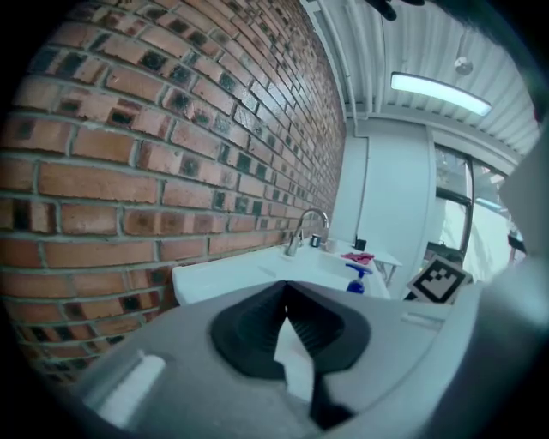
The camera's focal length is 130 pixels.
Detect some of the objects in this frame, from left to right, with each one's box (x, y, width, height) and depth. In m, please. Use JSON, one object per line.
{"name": "white sink", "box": [172, 245, 217, 59], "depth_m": 0.277}
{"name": "chrome faucet", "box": [285, 208, 44, 48], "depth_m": 0.619}
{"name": "black cup", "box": [311, 234, 10, 14], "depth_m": 0.923}
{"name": "pink cloth", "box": [341, 253, 34, 12], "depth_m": 0.770}
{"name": "blue pump bottle", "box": [346, 263, 27, 31], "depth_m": 0.184}

